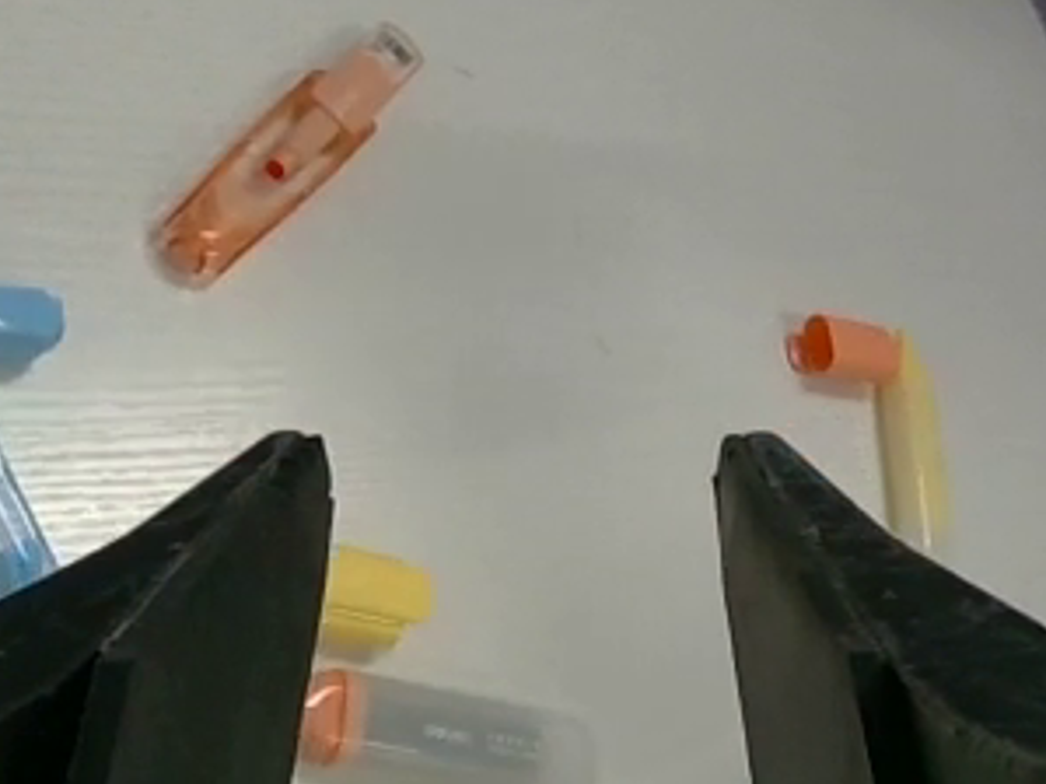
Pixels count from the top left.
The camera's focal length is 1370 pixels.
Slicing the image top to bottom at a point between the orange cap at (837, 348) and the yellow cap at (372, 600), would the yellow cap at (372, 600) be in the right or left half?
left
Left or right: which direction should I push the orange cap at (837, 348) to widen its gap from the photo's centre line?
right
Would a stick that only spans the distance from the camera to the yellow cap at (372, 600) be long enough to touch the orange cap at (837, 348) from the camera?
no
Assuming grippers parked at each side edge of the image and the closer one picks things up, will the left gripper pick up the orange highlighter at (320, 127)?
yes
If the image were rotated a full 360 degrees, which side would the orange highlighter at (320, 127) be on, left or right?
left
